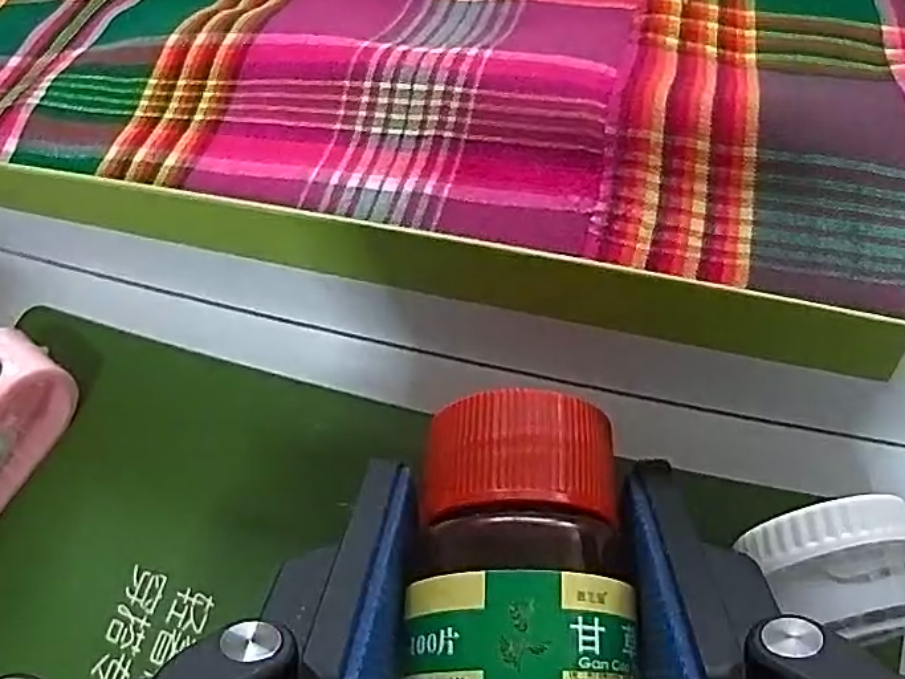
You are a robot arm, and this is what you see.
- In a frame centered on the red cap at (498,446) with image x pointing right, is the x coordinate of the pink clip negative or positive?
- negative
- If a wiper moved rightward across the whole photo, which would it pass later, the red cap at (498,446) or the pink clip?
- the red cap
